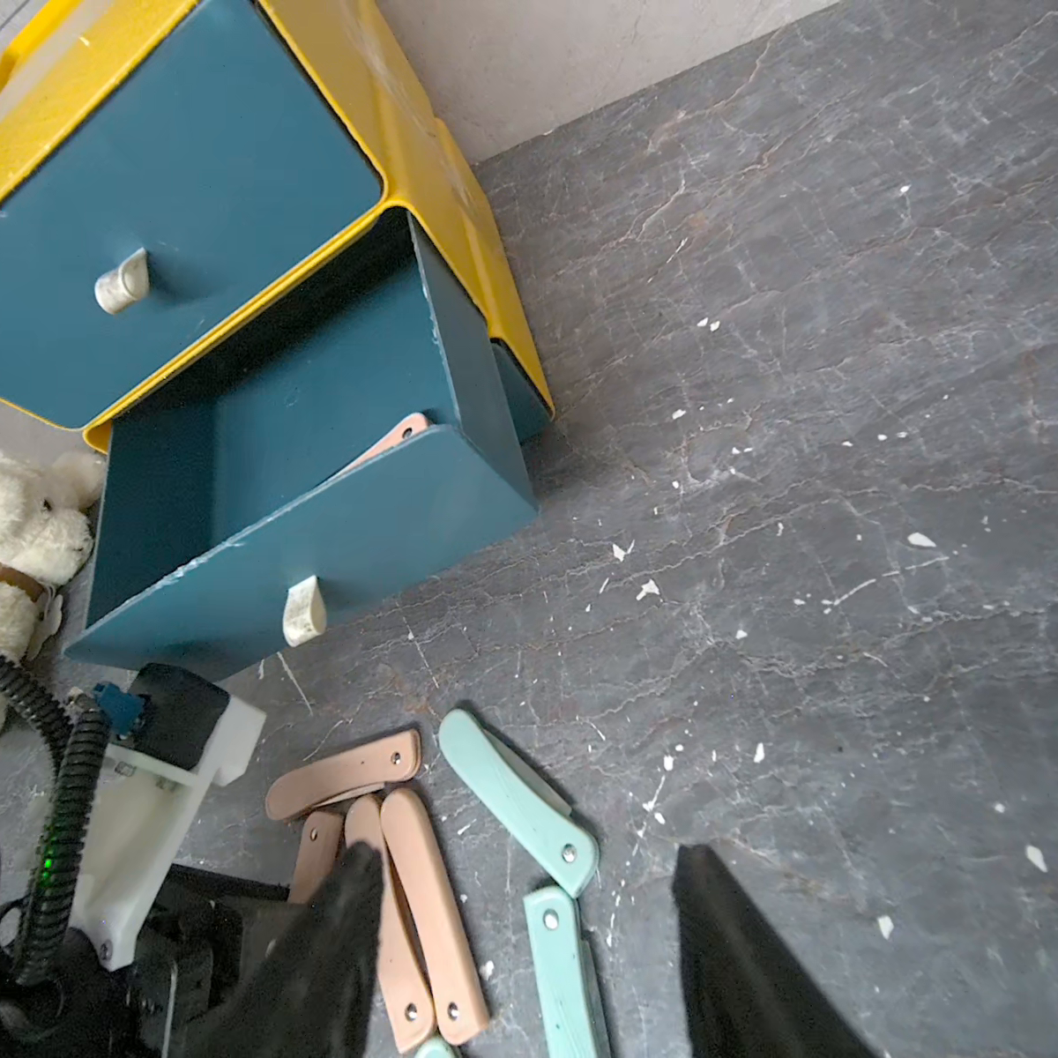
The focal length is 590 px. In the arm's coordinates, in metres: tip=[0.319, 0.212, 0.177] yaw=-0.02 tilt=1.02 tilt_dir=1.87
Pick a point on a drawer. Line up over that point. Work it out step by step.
Drawer: at (216, 170)
Where the gripper would land: (733, 869)
Gap right in the picture ≈ -0.104 m
Gap up in the picture ≈ 0.192 m
Picture right, in the arm's axes = (cos(yaw), sin(yaw)) = (cos(-0.02), sin(-0.02)) = (1.000, -0.020)
Picture up, in the arm's axes = (-sin(yaw), cos(yaw)) = (0.020, 1.000)
Move = gap right × picture right + gap up × picture up = -0.104 × (1.000, -0.020) + 0.192 × (0.020, 1.000) = (-0.100, 0.194) m
Goal = tip + move = (0.319, 0.212) + (-0.100, 0.194) = (0.219, 0.406) m
Length of the move = √((-0.100)² + 0.194²) = 0.218 m
Lined up already (within 0.02 m)? 0.218 ≥ 0.02, so no
